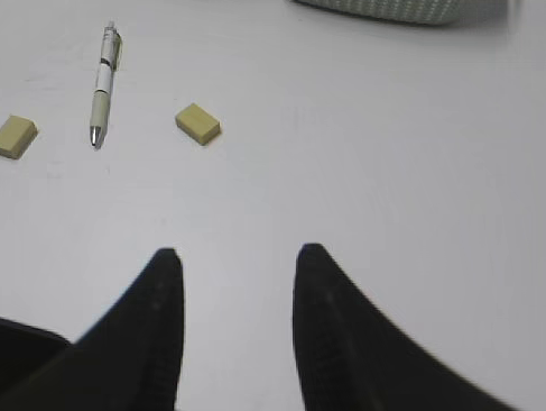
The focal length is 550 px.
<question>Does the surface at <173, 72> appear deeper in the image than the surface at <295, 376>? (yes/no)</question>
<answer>Yes.</answer>
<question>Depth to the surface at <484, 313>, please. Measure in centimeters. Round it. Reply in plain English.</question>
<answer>Somewhere near 34 cm.</answer>
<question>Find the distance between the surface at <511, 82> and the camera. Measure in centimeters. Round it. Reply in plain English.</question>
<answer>45 cm or so.</answer>
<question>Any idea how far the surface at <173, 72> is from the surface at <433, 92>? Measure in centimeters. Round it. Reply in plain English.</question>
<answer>Just about 21 cm.</answer>
